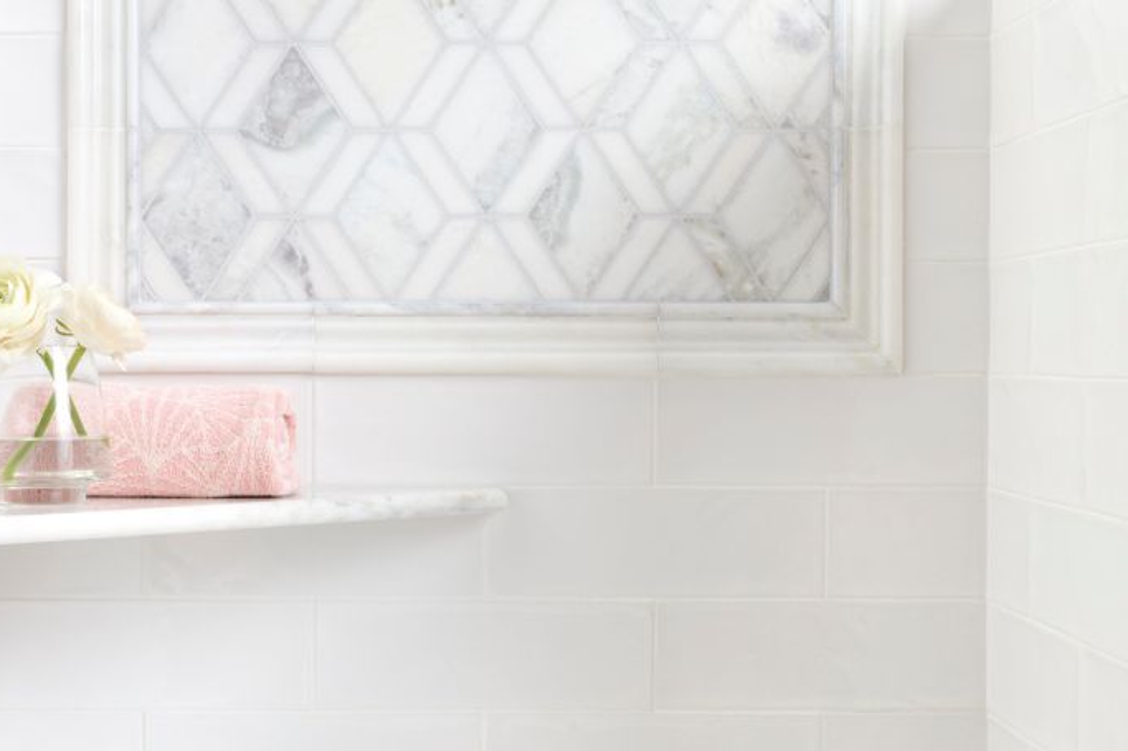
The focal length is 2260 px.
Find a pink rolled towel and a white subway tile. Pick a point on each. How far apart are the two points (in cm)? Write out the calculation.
Pink rolled towel: at (199, 441), depth ~ 186.3 cm
White subway tile: at (658, 545), depth ~ 202.7 cm
Offset in the image plane ~ 40.2 cm
Depth offset = 202.7 - 186.3 = 16.4 cm
Total distance = sqrt(offset in the image plane**2 + depth offset**2) = sqrt(40.2**2 + 16.4**2) = 43.4 cm
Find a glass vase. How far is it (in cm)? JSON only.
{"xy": [43, 428], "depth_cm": 180.2}
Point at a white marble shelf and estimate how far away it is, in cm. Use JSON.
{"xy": [139, 519], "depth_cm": 175.8}
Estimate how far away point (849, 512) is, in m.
2.025
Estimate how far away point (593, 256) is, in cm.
202.4
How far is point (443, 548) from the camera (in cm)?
202.7
